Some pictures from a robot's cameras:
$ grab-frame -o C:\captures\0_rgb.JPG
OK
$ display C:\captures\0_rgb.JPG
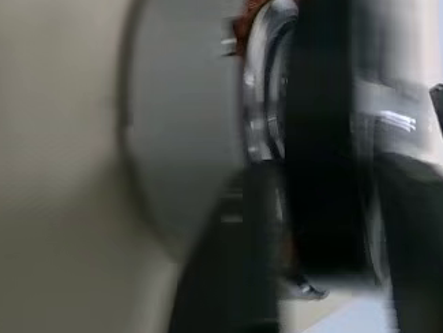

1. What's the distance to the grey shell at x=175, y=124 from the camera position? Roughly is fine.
Around 11 cm
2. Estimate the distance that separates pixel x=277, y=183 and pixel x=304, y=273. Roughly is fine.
Around 3 cm
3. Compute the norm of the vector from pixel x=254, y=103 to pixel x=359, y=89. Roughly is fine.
Around 2 cm
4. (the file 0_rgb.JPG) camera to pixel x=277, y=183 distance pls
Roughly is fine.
Around 9 cm
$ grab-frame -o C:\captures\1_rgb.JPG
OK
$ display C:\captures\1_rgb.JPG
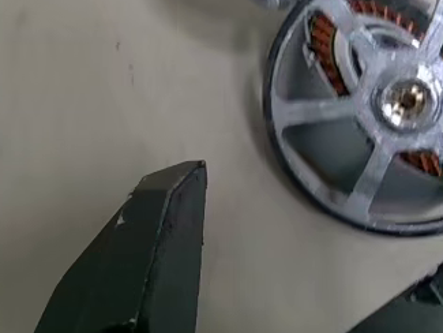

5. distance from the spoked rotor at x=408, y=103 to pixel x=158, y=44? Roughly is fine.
Around 8 cm
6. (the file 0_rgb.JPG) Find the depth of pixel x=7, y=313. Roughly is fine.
Around 9 cm
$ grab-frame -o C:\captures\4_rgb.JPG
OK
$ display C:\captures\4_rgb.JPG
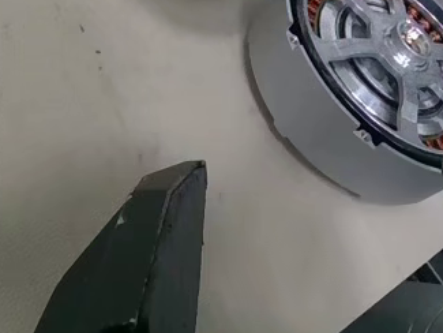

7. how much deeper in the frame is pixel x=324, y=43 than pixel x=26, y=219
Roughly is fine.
Around 3 cm
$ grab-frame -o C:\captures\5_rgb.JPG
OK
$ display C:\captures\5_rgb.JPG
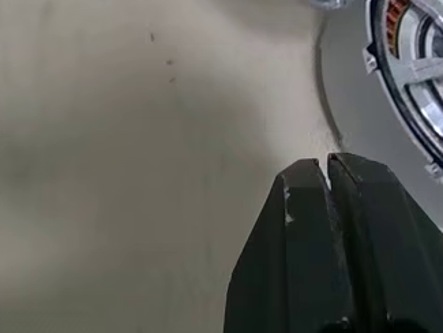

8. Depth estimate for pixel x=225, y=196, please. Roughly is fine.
Around 14 cm
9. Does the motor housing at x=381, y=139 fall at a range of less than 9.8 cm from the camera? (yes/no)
No
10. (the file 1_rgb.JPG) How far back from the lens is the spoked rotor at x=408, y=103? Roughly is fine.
Around 15 cm
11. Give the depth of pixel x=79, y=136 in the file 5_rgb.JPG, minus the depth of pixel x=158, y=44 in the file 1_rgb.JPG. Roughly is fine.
-4 cm
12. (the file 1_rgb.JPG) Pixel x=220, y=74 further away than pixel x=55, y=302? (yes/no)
Yes
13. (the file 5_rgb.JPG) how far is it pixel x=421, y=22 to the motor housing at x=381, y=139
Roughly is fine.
Around 4 cm
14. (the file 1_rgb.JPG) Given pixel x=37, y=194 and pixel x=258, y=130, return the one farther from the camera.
Pixel x=258, y=130
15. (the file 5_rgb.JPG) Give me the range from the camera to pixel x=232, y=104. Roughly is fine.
Around 15 cm
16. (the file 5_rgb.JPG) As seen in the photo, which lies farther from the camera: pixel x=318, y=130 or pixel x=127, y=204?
Pixel x=318, y=130
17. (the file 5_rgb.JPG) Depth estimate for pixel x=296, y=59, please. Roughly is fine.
Around 16 cm
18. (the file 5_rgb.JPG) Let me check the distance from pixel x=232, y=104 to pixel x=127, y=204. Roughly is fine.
Around 4 cm
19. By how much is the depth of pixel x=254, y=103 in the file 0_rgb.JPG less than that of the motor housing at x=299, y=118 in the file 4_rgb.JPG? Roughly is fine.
5 cm
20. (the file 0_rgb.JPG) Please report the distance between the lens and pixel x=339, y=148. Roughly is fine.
Around 10 cm
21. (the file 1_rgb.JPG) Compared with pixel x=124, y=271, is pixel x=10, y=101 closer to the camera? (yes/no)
No
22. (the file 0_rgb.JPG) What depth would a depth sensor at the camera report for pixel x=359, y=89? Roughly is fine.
Around 10 cm
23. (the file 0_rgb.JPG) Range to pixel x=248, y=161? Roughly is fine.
Around 11 cm
